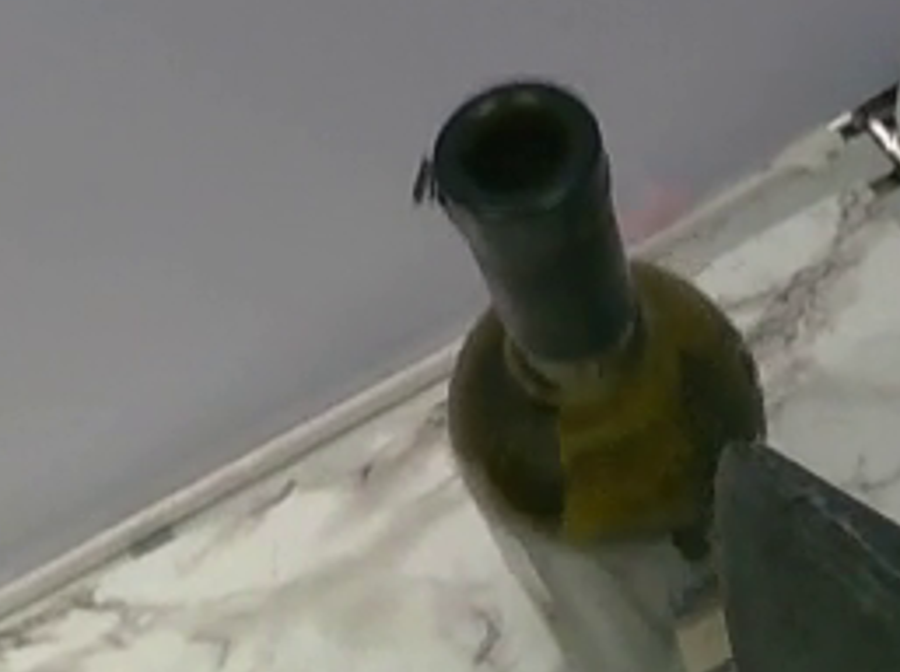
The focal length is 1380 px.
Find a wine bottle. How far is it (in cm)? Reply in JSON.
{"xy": [600, 383], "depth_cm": 29.1}
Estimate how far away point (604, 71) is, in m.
0.482
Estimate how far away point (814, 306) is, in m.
0.525
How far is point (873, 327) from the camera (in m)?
0.515
